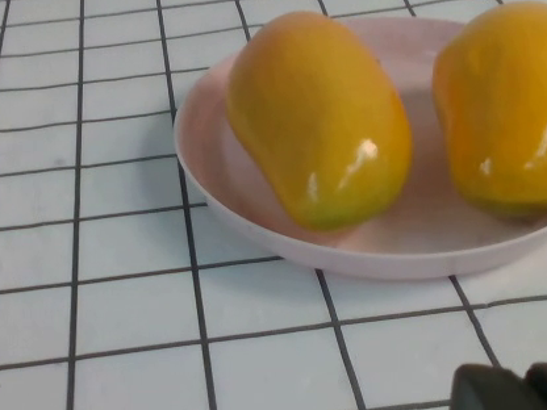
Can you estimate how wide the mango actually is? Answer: 6.1 centimetres
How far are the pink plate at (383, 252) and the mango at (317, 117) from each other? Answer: 5.8 centimetres
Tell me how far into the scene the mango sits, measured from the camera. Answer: 29.8 centimetres
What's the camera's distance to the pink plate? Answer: 30.5 centimetres
